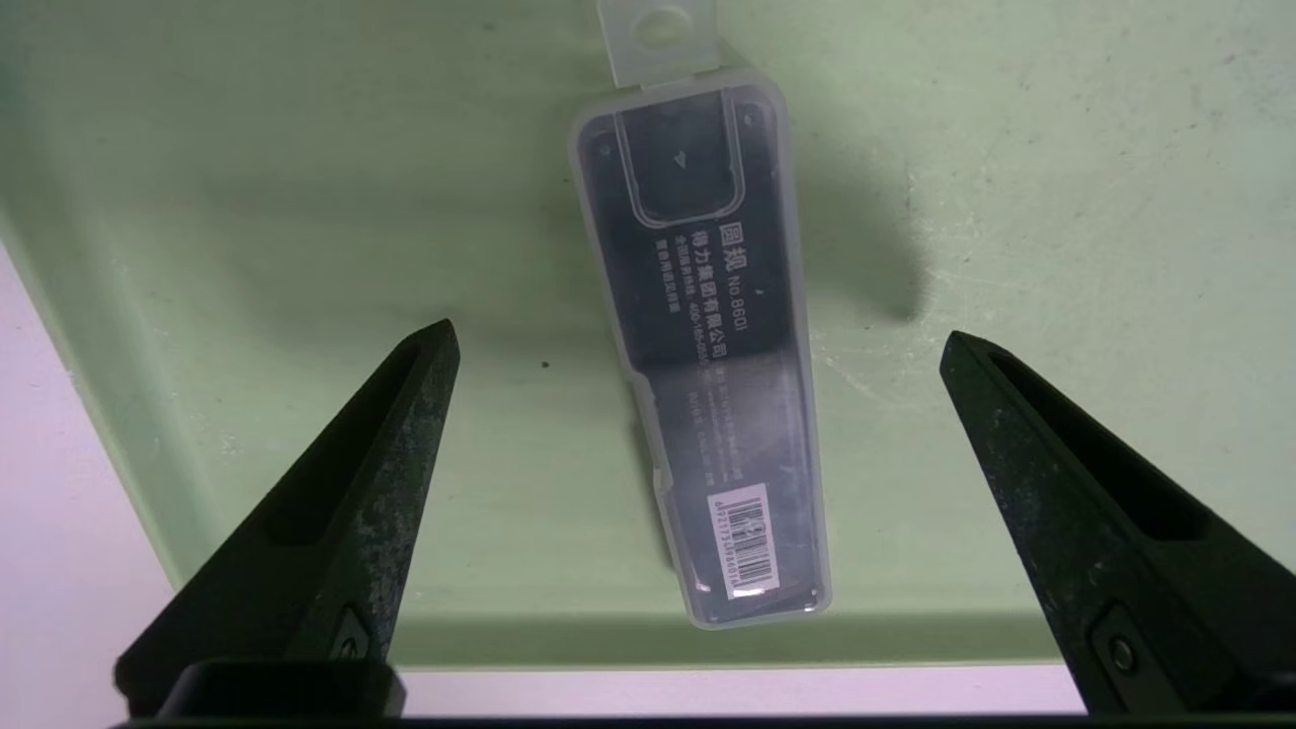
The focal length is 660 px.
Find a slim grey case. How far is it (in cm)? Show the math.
Position in the image: (714, 386)
Opposite edges: (612, 320), (803, 297)
Apparent size = √((803 − 612)² + (320 − 297)²) = 192 px
Actual size ≈ 3.5 cm
Distance from the camera = focal length × actual size ÷ apparent size = 660 × 3.5 ÷ 192 = 12.0 cm
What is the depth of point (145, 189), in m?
0.12
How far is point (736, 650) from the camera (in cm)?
17.7
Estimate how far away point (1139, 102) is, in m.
0.12
